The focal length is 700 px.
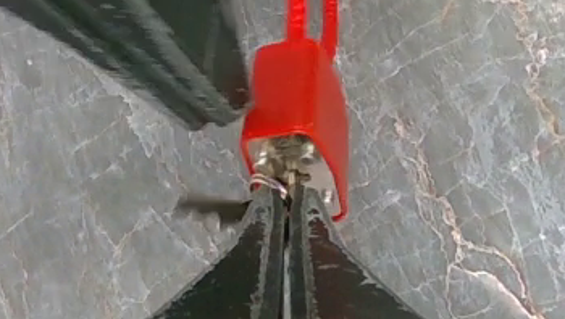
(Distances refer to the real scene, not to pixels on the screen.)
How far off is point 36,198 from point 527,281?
0.684 feet

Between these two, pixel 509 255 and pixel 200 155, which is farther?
pixel 200 155

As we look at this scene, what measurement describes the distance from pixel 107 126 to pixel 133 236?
48mm

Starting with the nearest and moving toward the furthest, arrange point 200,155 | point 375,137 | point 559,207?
point 559,207, point 375,137, point 200,155

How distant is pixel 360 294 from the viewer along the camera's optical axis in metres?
0.09

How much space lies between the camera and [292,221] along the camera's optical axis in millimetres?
125

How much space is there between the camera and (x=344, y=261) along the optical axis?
0.338ft

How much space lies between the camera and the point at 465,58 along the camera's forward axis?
9.49 inches

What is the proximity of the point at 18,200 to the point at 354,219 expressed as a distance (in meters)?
0.16

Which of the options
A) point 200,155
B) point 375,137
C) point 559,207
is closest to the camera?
point 559,207

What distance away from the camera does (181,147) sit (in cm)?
28.5

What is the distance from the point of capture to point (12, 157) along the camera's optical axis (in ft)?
1.05

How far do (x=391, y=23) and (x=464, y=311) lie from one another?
105 mm

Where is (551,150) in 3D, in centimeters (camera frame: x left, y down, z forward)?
(-9.0, -0.3, 23.1)

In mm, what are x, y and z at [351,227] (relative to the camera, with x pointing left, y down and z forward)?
(-25, 25, 258)

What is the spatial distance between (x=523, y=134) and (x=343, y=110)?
0.314 feet

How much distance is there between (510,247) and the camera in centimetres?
23.7

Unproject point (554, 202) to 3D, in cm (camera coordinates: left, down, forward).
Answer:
(-9.0, 1.4, 23.1)

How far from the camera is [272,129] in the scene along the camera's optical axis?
0.477 feet

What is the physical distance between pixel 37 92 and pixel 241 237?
228mm

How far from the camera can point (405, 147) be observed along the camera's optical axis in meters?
0.25
